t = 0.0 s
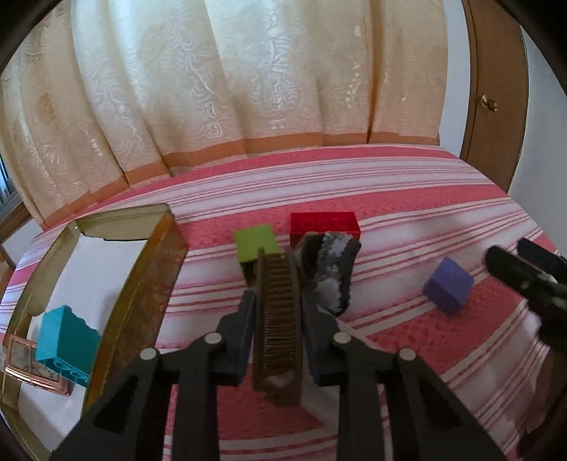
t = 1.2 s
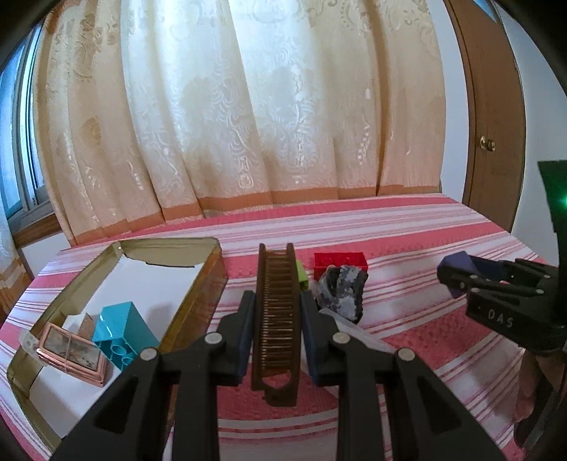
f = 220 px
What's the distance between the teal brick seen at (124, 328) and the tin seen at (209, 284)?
4.1 inches
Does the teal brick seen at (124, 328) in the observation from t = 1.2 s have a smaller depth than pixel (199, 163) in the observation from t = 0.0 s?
yes
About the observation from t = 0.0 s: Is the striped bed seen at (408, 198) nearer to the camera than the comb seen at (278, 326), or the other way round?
the comb
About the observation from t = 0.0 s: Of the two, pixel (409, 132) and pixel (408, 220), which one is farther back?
pixel (409, 132)
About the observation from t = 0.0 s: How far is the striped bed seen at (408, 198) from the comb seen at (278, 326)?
10.0 inches
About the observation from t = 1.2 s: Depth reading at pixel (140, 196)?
15.5 inches
